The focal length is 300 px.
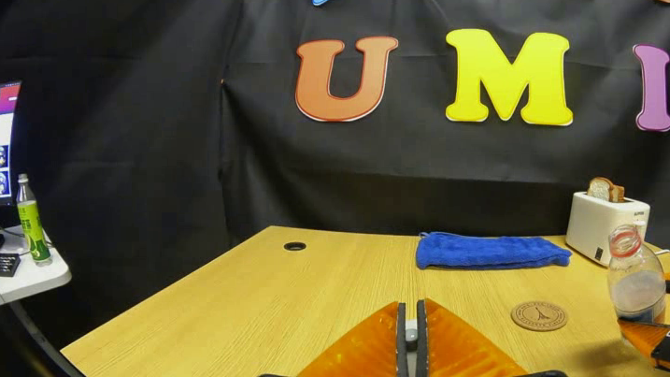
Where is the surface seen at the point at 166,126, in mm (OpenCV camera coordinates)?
(-486, -183, 729)

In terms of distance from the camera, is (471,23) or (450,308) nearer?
(450,308)

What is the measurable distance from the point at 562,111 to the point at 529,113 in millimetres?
92

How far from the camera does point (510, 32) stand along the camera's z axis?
59.8cm

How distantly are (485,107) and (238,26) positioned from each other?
2.826 feet

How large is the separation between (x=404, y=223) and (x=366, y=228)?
104 millimetres

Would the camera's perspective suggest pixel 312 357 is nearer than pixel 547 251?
Yes

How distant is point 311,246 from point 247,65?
65.9 centimetres

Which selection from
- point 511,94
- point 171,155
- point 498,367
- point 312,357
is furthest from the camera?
point 171,155

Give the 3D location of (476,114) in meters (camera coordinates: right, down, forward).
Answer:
(0.342, -0.211, 0.659)

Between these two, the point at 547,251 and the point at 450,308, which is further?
the point at 547,251

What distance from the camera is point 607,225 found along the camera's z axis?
0.402 m

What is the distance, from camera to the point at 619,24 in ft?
1.448

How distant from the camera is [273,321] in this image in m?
0.378

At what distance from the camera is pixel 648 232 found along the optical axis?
18.21 inches

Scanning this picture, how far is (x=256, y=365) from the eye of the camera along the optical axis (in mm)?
279

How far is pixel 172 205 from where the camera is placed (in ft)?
2.501

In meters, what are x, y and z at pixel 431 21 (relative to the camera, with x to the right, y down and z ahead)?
(0.240, -0.538, 0.692)

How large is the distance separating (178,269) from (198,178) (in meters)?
0.308

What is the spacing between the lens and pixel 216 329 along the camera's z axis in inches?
13.43

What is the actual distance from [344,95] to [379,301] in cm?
60.6

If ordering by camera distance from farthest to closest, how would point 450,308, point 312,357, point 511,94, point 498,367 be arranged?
1. point 511,94
2. point 450,308
3. point 312,357
4. point 498,367

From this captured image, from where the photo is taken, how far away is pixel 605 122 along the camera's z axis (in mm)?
505
